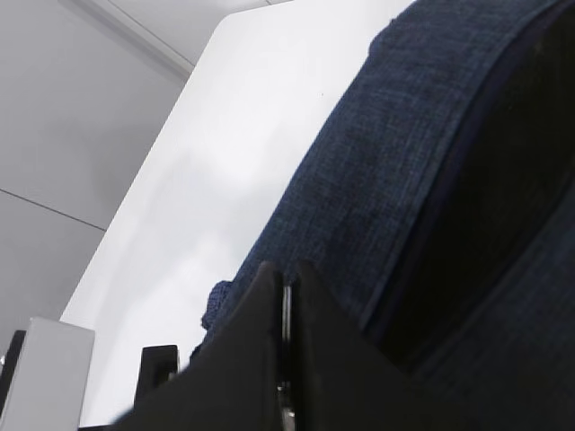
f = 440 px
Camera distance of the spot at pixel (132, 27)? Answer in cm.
About 88.5 centimeters.

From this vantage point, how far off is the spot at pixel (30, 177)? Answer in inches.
About 35.3 inches.

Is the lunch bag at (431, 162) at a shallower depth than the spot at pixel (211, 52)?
Yes.

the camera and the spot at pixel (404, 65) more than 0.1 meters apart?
Yes.

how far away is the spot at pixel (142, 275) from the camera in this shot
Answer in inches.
About 24.1 inches.

